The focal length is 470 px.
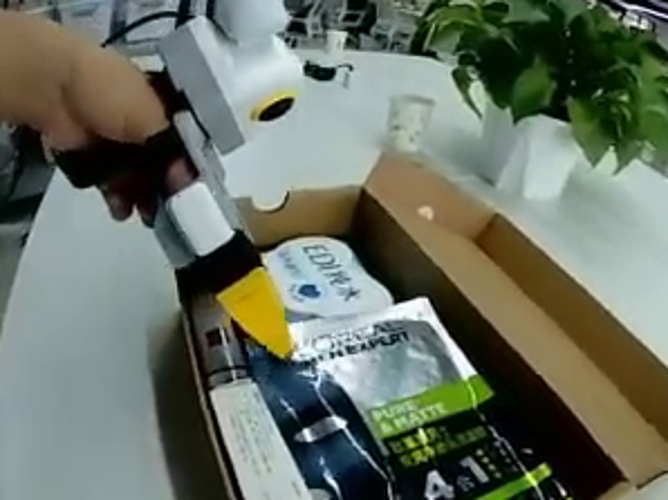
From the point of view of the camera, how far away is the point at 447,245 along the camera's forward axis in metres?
0.382

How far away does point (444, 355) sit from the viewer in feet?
0.826

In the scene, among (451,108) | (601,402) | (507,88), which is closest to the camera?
(601,402)

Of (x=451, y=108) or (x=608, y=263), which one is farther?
(x=451, y=108)

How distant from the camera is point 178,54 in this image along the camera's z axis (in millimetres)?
220

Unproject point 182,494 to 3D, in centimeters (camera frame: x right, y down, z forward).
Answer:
(-9.3, 13.1, 23.3)

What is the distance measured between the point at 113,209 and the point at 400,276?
196 mm

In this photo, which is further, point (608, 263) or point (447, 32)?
point (447, 32)

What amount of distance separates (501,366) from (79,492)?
0.256 metres

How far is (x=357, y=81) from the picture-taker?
115.0cm

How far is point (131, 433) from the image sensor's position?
264 millimetres

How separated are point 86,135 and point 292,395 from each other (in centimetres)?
17.9

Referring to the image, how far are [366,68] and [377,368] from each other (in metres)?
1.248

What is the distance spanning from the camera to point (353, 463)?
7.59 inches

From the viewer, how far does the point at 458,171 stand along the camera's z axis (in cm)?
68.1

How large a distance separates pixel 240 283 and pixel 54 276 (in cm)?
27.9

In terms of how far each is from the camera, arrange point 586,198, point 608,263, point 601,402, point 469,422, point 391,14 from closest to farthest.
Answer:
point 469,422 < point 601,402 < point 608,263 < point 586,198 < point 391,14

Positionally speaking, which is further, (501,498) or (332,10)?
(332,10)

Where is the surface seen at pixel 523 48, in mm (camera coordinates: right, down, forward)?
(222, -262, 525)

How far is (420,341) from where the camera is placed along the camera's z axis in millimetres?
258

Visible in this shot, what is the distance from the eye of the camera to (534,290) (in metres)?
0.387

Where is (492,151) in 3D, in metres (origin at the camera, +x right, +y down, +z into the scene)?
(0.222, -0.147, 0.648)

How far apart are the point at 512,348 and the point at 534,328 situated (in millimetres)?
122
